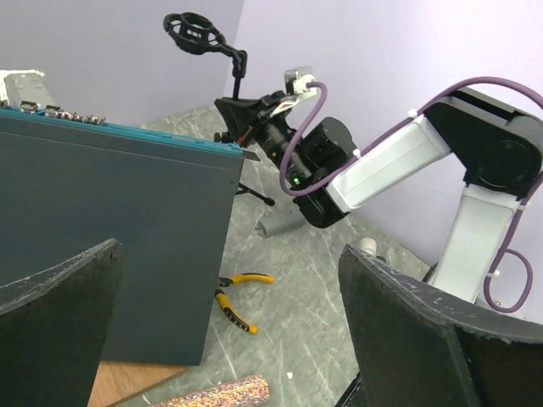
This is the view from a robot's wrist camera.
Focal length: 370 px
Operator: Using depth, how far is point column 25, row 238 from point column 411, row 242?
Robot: 76.5 cm.
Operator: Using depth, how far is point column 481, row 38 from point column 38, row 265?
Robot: 74.6 cm.
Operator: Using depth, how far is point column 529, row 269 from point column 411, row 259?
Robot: 20.6 cm.
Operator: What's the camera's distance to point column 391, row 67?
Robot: 74.3 cm.
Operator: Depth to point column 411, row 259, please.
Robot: 81.1 cm.
